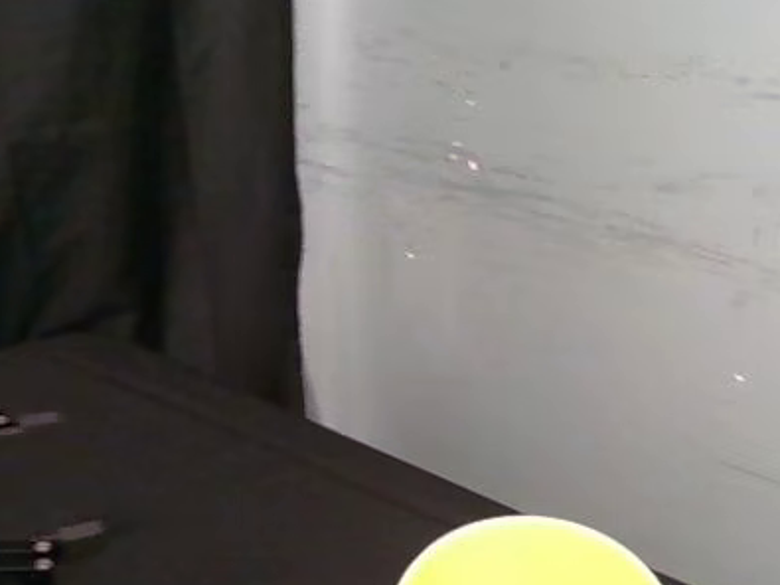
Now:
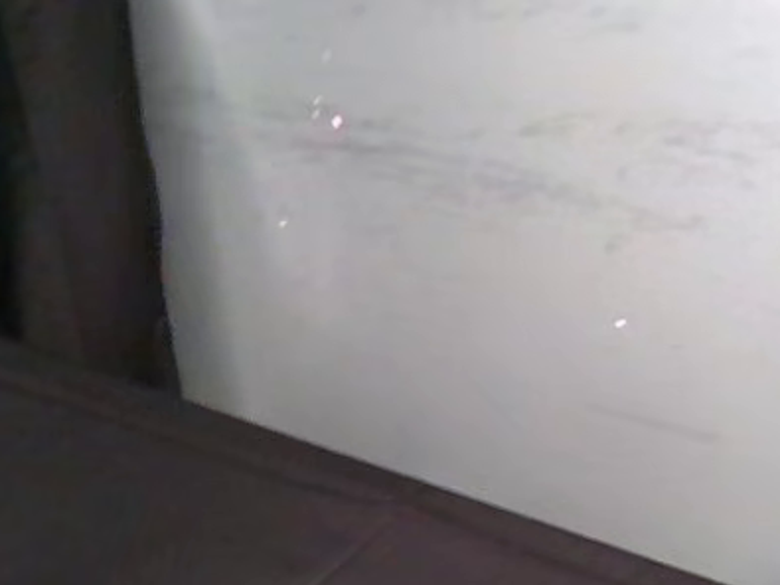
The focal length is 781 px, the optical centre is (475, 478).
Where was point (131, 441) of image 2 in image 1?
[272, 463]
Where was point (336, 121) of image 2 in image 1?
[473, 165]
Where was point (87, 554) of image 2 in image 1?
[239, 571]
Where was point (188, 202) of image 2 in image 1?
[321, 231]
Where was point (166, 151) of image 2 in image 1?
[305, 182]
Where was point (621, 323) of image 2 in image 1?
[742, 378]
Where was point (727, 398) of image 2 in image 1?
out of view
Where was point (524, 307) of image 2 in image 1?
[643, 354]
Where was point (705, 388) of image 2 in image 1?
out of view
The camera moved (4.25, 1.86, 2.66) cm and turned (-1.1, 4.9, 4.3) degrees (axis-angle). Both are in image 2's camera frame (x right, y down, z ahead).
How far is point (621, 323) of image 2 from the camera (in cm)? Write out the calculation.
Match in image 1: (742, 378)
Lens distortion: small
Corrected for the turn = (742, 378) rotated by (1.1, -4.9, -4.3) degrees = (662, 349)
Parallax in x = 662 - 621 = 41 px
Pixels from centre = 662 - 475 = 187 px
Depth = (focal length * move right - pixels from centre * move ahead) / parallax = (781 * 4.25 - 187 * 2.66) / 41 = (3319.25 - 497.42) / 41 = 2821.83 / 41 = 68.8 cm
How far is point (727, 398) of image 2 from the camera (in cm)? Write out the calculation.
Match in image 1: out of view, so can't triangulate
Depth ≈ 68.1 cm
